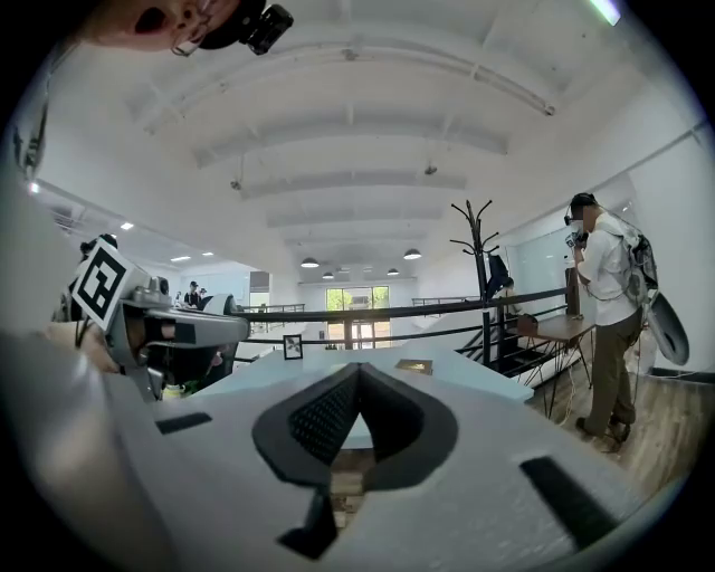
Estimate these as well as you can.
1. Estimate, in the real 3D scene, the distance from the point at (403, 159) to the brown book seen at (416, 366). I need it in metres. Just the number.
3.54
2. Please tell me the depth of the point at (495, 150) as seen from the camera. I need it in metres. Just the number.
2.09
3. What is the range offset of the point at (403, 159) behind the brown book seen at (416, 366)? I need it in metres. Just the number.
2.15
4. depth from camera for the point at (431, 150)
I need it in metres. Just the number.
2.50
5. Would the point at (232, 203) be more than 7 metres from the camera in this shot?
nope
